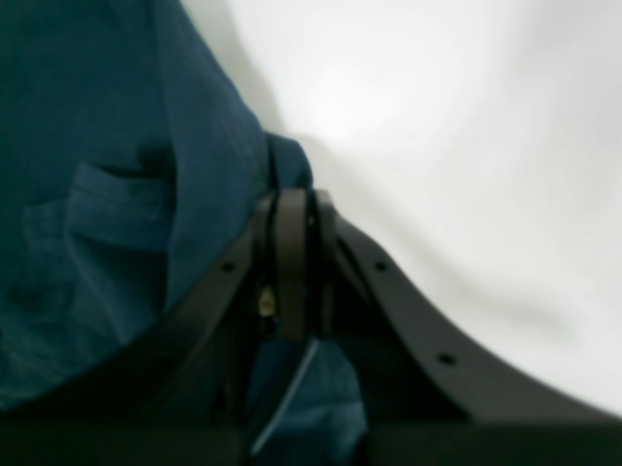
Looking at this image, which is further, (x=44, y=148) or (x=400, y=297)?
(x=44, y=148)

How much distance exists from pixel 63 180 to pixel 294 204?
0.424 feet

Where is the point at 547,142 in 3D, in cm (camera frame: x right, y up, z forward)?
(8.2, 3.2, 12.5)

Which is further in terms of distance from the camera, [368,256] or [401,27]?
[401,27]

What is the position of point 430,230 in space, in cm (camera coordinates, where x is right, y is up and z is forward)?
(4.6, 0.1, 13.9)

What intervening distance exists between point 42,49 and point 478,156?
7.70 inches

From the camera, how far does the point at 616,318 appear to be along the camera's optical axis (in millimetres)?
123

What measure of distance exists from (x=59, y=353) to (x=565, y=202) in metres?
0.219

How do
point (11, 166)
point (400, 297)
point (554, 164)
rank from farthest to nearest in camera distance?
1. point (11, 166)
2. point (554, 164)
3. point (400, 297)

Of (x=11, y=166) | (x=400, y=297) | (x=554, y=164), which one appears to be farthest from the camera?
(x=11, y=166)

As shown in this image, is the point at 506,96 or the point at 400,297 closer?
the point at 400,297

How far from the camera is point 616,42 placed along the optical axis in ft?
0.381

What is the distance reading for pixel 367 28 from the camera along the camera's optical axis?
139mm

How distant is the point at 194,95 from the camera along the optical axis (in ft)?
0.421

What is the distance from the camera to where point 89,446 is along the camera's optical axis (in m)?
0.036

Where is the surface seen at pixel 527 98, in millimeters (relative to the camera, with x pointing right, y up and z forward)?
(76, 47, 125)

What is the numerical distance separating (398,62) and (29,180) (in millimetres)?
178

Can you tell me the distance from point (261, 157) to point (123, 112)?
2.87 inches

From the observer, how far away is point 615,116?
0.118m

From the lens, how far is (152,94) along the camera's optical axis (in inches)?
5.91

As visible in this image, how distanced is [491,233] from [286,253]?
0.272ft

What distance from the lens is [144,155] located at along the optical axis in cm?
15.2

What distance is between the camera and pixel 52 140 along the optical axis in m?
0.164
